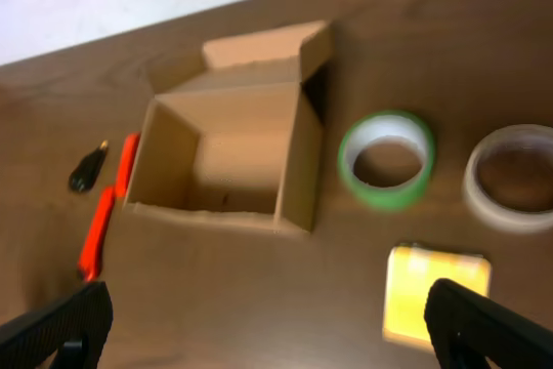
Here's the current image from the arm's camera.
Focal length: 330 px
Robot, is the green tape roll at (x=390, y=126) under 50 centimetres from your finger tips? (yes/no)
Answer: yes
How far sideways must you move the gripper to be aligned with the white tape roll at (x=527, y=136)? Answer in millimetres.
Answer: 253 millimetres right
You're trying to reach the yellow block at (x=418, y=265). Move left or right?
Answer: right
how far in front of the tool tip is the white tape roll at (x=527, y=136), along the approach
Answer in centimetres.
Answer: about 24.0 centimetres
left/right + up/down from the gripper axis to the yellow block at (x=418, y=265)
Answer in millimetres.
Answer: 143 millimetres right, then 131 millimetres down
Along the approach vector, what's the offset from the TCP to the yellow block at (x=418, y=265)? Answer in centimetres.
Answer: about 18.2 centimetres
